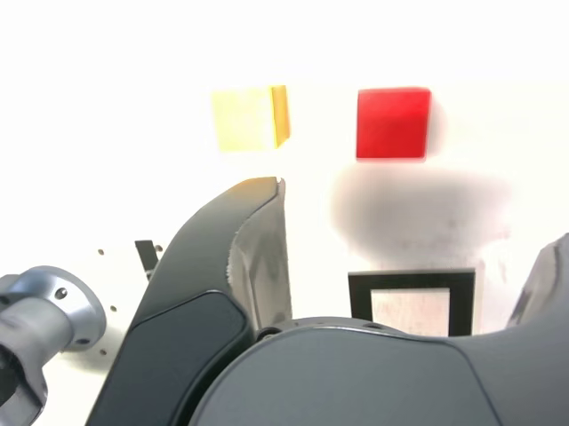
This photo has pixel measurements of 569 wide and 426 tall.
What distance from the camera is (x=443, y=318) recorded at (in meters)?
0.29

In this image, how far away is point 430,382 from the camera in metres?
0.05

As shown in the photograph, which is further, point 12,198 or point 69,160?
point 12,198

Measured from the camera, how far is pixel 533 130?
223 millimetres

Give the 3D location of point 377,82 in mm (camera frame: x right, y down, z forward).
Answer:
(64, -87, 230)

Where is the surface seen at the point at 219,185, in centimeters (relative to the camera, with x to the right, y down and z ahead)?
(-5.1, -2.3, 28.2)

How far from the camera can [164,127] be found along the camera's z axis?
0.27m

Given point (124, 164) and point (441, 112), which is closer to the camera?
point (441, 112)

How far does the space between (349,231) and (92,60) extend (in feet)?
0.79

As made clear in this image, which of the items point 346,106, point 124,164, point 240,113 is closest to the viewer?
point 240,113

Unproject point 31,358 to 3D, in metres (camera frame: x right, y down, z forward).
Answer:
(-0.223, 0.130, 0.306)

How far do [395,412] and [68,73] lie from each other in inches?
12.67

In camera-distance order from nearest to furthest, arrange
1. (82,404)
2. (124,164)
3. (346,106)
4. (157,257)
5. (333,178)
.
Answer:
(346,106) → (333,178) → (124,164) → (157,257) → (82,404)

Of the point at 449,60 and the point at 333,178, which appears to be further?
the point at 333,178

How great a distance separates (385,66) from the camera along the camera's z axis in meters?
0.23

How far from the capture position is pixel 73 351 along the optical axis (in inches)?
14.97

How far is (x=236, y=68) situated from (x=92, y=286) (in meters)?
0.26

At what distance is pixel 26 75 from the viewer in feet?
0.92

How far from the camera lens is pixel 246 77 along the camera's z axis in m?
0.25

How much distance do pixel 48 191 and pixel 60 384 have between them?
266 mm

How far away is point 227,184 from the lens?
28.0 cm

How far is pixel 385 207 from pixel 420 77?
0.303ft

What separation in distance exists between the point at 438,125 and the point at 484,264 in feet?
0.37
